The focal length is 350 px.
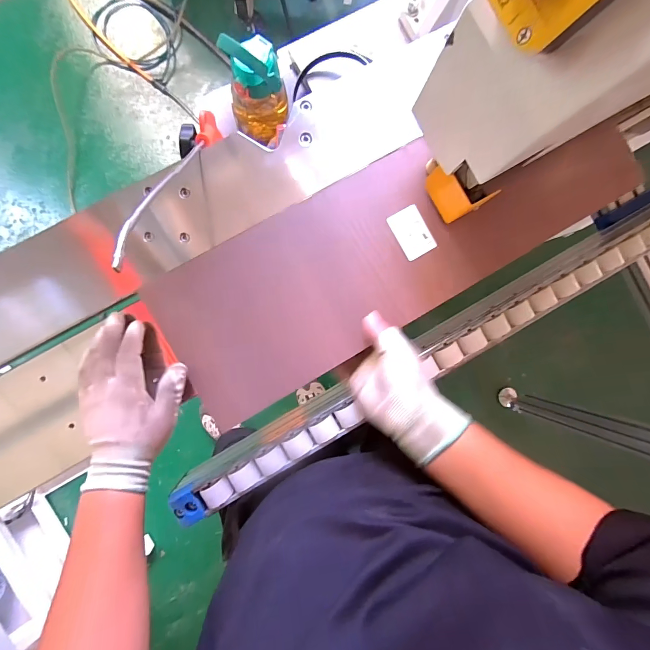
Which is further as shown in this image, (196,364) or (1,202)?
(1,202)

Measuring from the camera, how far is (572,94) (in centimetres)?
23.8

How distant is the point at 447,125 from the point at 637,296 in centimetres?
59.7

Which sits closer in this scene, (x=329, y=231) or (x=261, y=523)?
(x=261, y=523)

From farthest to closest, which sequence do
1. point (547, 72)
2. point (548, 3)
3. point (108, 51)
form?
point (108, 51), point (547, 72), point (548, 3)

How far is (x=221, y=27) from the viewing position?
4.545 feet

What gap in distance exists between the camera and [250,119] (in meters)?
0.739

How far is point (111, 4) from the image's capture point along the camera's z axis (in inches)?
54.06

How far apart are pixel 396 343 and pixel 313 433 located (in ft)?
0.540

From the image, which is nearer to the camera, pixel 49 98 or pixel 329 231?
pixel 329 231

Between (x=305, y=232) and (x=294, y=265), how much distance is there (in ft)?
0.139

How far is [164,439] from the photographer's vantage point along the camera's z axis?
1.256 feet

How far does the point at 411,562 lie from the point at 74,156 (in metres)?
1.632

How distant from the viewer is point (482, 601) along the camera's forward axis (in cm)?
20.9

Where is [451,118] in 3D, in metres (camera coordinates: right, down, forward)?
(0.121, -0.196, 0.330)

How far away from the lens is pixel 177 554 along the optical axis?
134.2 cm

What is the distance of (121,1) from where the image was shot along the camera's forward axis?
4.525 feet

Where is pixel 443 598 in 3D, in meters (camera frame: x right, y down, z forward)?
(0.074, 0.172, 0.218)

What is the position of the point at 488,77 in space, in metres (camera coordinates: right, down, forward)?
(0.129, -0.196, 0.275)

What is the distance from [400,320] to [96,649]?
42.4 centimetres

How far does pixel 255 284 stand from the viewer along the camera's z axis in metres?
0.424

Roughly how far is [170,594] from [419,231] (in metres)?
1.573

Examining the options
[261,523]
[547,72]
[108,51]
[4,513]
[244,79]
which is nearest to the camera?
[547,72]
